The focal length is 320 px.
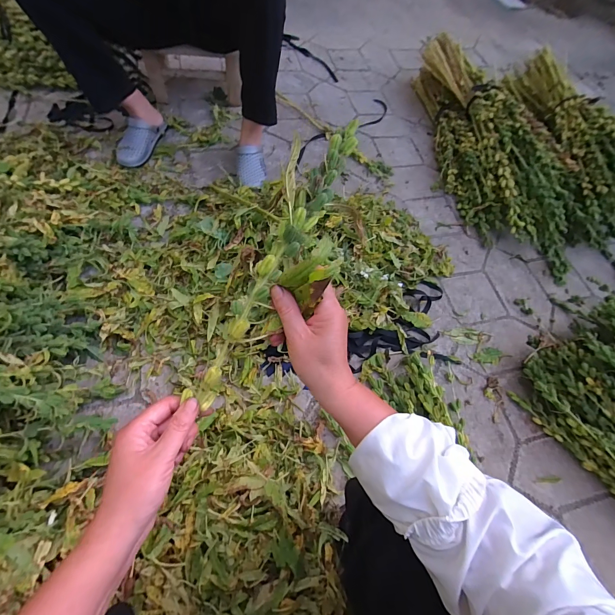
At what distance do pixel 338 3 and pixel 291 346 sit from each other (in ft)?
6.459

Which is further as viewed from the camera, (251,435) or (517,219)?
(517,219)

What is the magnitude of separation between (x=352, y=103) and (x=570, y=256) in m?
0.949

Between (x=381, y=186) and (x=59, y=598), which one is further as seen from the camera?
(x=381, y=186)

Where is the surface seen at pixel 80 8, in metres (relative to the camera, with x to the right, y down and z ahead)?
(-0.541, -0.713, 0.774)

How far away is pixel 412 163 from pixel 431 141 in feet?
0.428

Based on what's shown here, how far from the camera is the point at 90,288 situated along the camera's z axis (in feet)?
2.561

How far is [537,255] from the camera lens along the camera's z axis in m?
1.022

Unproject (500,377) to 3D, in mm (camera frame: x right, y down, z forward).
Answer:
(499, 180, 839)

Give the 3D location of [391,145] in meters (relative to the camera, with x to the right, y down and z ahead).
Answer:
(0.313, -0.600, 1.202)

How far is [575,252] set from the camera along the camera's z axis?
3.470 ft

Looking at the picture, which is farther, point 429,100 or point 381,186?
point 429,100

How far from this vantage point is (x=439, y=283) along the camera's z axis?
95.7cm

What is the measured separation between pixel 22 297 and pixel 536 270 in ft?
4.462

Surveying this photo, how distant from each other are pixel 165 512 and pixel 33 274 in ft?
1.964

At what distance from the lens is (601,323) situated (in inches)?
33.42

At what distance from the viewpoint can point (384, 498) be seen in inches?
11.37

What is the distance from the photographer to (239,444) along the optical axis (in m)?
0.653

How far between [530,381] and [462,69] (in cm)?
105.2

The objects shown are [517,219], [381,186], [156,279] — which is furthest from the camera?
[381,186]

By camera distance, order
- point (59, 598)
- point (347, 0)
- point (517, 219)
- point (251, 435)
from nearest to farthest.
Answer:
1. point (59, 598)
2. point (251, 435)
3. point (517, 219)
4. point (347, 0)

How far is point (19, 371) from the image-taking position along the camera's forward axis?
0.561 meters

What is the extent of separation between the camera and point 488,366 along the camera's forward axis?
0.850m
